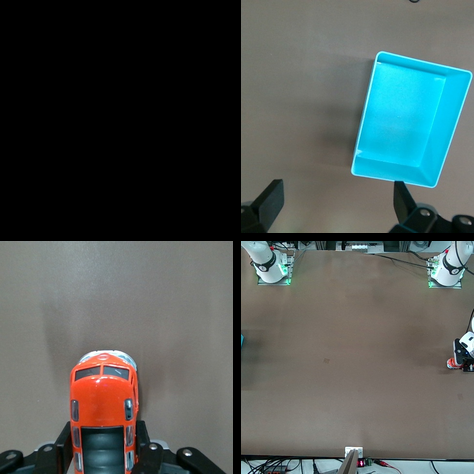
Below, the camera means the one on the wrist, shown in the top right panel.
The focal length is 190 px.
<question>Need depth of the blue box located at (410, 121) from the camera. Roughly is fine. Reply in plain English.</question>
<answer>Roughly 573 mm from the viewpoint.</answer>
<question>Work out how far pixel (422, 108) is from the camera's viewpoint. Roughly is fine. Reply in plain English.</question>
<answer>That's 567 mm.</answer>
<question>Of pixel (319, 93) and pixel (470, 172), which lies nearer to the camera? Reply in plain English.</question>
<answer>It's pixel (319, 93).</answer>
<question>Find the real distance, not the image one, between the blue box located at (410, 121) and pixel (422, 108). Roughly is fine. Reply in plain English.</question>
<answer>Approximately 54 mm.</answer>
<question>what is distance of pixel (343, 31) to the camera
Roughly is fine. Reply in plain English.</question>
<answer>About 513 mm.</answer>
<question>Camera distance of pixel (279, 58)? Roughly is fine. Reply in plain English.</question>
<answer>Its depth is about 517 mm.</answer>
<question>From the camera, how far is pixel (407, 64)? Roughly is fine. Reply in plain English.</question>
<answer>493 mm.</answer>
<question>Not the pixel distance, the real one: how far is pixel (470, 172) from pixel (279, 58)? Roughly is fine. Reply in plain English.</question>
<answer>696 mm or so.</answer>
